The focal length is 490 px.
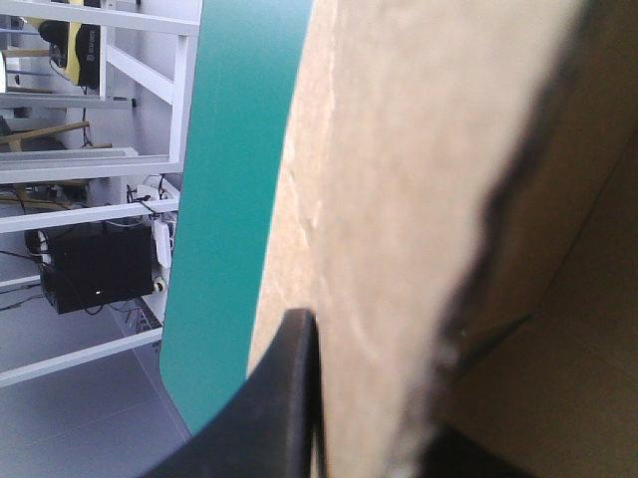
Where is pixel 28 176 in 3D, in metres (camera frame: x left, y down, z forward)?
(1.137, -0.149, 1.980)

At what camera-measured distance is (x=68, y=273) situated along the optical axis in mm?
2173

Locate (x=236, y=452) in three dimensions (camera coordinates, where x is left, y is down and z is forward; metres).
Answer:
(0.010, 0.031, 0.064)

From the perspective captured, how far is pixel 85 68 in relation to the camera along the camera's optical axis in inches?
124.85

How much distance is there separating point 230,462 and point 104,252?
2.387 meters

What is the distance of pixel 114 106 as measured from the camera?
10.371ft

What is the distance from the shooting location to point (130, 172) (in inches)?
87.35

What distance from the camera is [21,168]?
2010 millimetres

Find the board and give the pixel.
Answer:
[399, 199]

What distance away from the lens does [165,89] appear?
237.3 centimetres

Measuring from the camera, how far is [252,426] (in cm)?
7.1

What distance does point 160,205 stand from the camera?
2.285 m

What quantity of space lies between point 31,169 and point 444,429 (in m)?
2.247

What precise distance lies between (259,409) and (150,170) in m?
2.330
